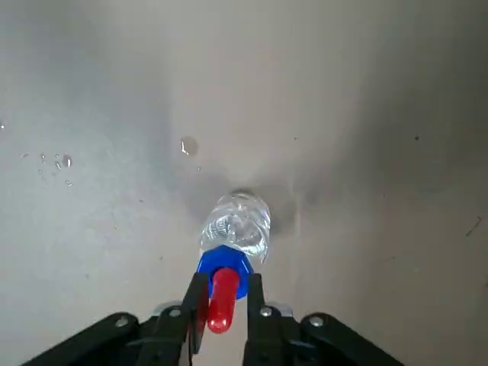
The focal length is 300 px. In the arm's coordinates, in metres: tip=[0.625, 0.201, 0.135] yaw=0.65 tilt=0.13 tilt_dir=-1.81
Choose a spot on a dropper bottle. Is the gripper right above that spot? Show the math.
Dropper bottle: pixel (232, 225)
Spot straight below the gripper: (228, 287)
Gap right in the image ≈ -0.007 m
Gap up in the image ≈ 0.013 m
Image right, in the arm's axes = (cos(yaw), sin(yaw)) = (cos(0.65), sin(0.65)) = (0.796, 0.605)
Image up, in the arm's axes = (-sin(yaw), cos(yaw)) = (-0.605, 0.796)
Move = gap right × image right + gap up × image up = -0.007 × (0.796, 0.605) + 0.013 × (-0.605, 0.796) = (-0.013, 0.006) m
Target = tip + move = (0.625, 0.201) + (-0.013, 0.006) = (0.612, 0.207) m
Distance to move = √((-0.013)² + 0.006²) = 0.014 m
Lined up (within 0.02 m)? 0.014 < 0.02, so yes
